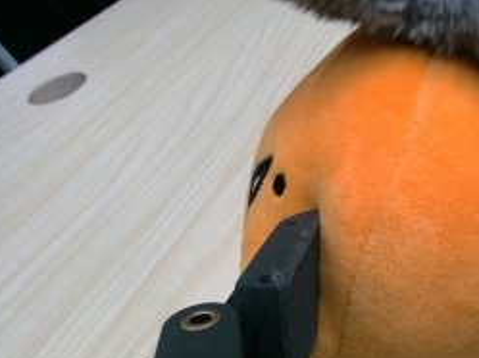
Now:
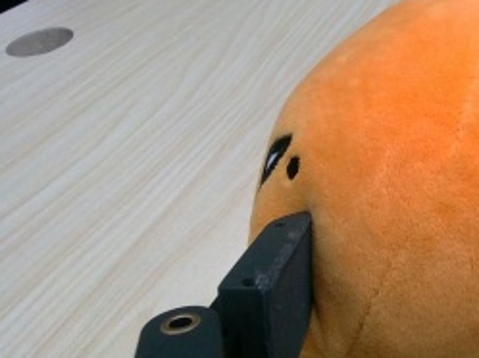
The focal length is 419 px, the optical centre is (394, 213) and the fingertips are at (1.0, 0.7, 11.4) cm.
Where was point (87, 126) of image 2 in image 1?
[101, 166]
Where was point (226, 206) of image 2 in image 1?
[230, 235]
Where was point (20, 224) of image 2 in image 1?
[44, 266]
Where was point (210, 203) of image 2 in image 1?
[215, 232]
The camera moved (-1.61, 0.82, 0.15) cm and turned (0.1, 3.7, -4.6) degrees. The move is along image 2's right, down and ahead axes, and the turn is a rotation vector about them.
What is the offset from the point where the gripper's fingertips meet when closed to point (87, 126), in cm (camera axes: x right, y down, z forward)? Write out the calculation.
Same point in image 1: (101, 166)
Lens distortion: small
With the camera's turn undone = (101, 166) rotated by (-0.1, -3.7, 4.6) degrees = (64, 139)
Parallax in x = 64 − 87 = -23 px
Pixels from centre = 64 − 394 = -330 px
Depth = (focal length × move right − pixels from centre × move ahead) ÷ parallax = (419 × (-1.61) − (-330) × 0.15) ÷ (-23) = (-674.59 − (-49.5)) ÷ (-23) = -625.09 ÷ (-23) = 27.2 cm
Right of the camera ≈ -20.2 cm
Down from the camera ≈ -5.8 cm
From the fingertips = (right, down, depth) − fingertips = (-20.2, -5.8, 27.2) − (1.0, 0.7, 11.4) = (-21.2, -6.5, 15.8) cm
Between the fingers? no
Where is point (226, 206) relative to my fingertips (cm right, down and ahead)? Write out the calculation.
Same point in image 1: (230, 235)
Lens distortion: small
With the camera's turn undone = (230, 235) rotated by (-0.1, -3.7, 4.6) degrees = (197, 222)
Parallax in x = 197 − 226 = -29 px
Pixels from centre = 197 − 394 = -197 px
Depth = (focal length × move right − pixels from centre × move ahead) ÷ parallax = (419 × (-1.61) − (-197) × 0.15) ÷ (-29) = (-674.59 − (-29.55)) ÷ (-29) = -645.04 ÷ (-29) = 22.2 cm
Right of the camera = (x − centre x) × depth ÷ focal length = (226 − 394) × 22.2 ÷ 419 = -8.9 cm
Down from the camera = (y − centre y) × depth ÷ focal length = (206 − 213) × 22.2 ÷ 419 = -0.4 cm
From the fingertips = (right, down, depth) − fingertips = (-8.9, -0.4, 22.2) − (1.0, 0.7, 11.4) = (-9.9, -1.1, 10.8) cm
Between the fingers? no
